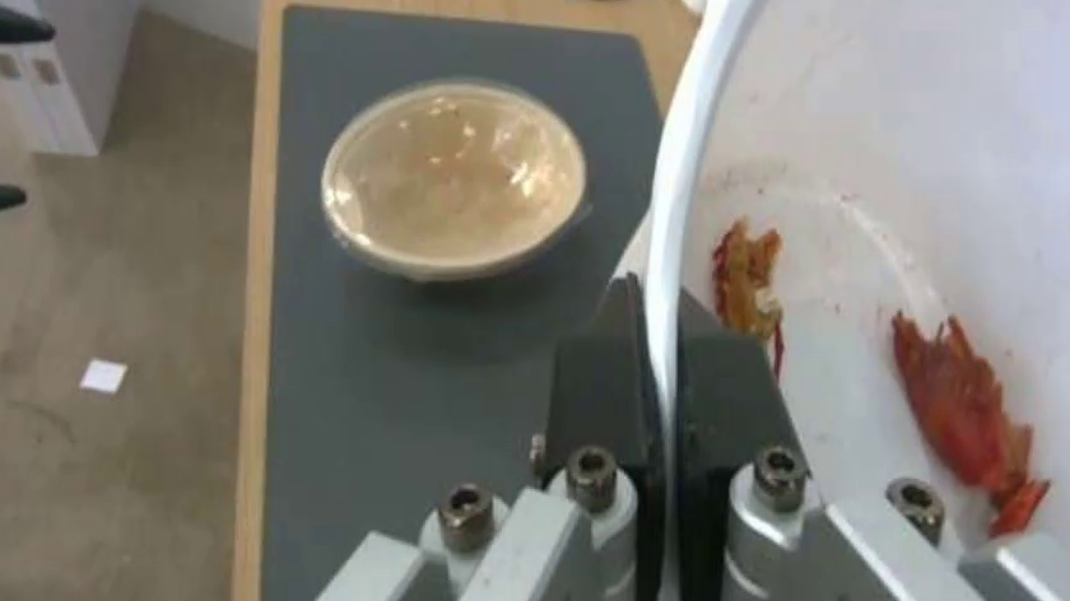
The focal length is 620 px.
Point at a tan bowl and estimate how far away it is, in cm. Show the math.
Pixel: (455, 177)
Edges: (321, 187), (585, 173)
Size in the image = sqrt((585 - 321)^2 + (187 - 173)^2) = 264 px
True size: about 21.3 cm
Depth = focal length * true size / size in the image = 620 * 21.3 / 264 = 50.0 cm
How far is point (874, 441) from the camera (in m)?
0.206
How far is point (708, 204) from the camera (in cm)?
19.2
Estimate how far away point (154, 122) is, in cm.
145.0
